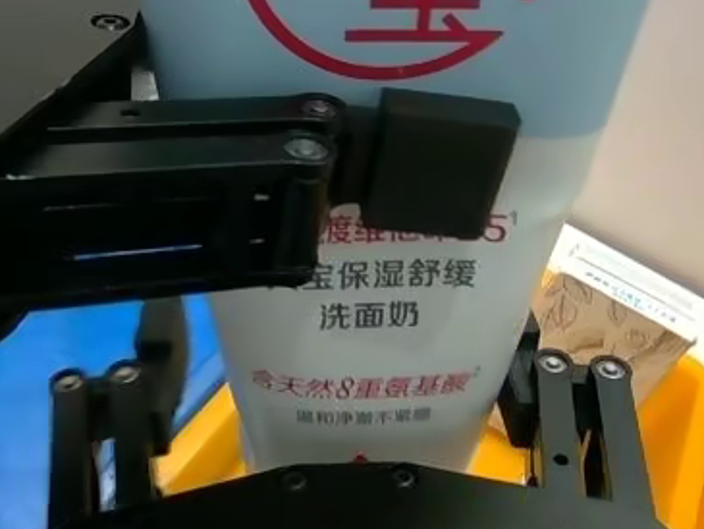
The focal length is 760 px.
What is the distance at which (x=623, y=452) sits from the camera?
144mm

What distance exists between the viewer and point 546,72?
93mm

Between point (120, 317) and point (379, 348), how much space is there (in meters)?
0.259

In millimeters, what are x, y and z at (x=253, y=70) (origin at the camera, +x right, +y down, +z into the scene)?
(-12, -23, 89)

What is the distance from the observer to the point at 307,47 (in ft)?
0.324

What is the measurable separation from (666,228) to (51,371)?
0.363 m

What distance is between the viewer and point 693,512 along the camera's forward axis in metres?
0.331

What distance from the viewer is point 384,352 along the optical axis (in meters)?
0.121

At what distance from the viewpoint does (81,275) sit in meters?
0.080

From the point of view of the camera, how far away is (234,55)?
88mm

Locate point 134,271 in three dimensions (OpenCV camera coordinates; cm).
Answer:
(-2.4, 0.1, 8.2)

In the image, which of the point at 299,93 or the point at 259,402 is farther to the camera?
the point at 259,402

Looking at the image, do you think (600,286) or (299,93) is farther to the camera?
(600,286)

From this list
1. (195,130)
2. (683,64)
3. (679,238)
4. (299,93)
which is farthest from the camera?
(679,238)

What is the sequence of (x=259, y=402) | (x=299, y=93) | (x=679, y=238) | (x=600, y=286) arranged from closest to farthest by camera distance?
1. (x=299, y=93)
2. (x=259, y=402)
3. (x=600, y=286)
4. (x=679, y=238)

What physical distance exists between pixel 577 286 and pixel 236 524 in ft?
0.798

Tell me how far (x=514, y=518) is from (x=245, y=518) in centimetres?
4.0

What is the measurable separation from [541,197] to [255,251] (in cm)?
4.0

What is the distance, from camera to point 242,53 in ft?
0.289

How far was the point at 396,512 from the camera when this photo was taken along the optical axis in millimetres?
118

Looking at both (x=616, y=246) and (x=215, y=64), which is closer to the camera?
(x=215, y=64)

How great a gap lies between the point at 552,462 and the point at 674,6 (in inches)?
13.15

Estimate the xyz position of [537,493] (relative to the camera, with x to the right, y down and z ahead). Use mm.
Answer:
(29, 35, 122)
